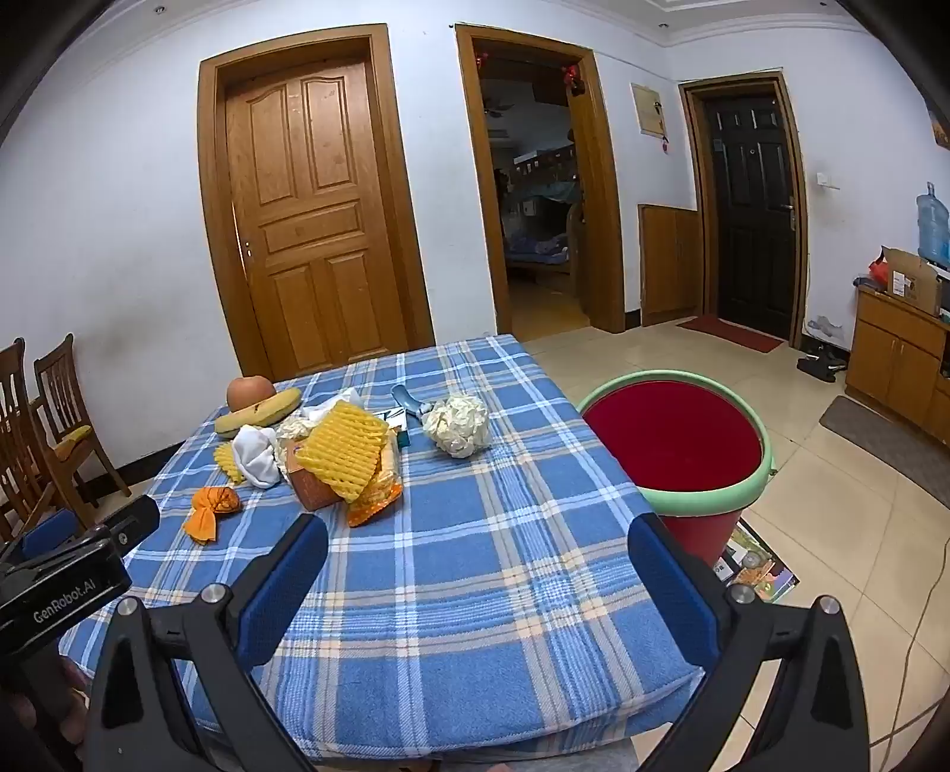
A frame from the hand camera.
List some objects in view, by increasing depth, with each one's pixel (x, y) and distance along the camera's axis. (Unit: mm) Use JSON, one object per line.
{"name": "yellow foam fruit net", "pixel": [343, 451], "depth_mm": 261}
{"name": "orange knotted cloth", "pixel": [208, 503], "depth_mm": 265}
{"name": "brown cardboard box", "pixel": [313, 493], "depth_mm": 272}
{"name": "white crumpled tissue", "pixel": [458, 425], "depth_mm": 298}
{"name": "yellow foam fruit net", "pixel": [223, 454], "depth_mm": 348}
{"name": "brown round fruit", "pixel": [241, 393], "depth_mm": 429}
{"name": "red plastic bucket", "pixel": [697, 453], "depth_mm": 445}
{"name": "wooden cabinet", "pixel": [671, 268], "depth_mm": 2277}

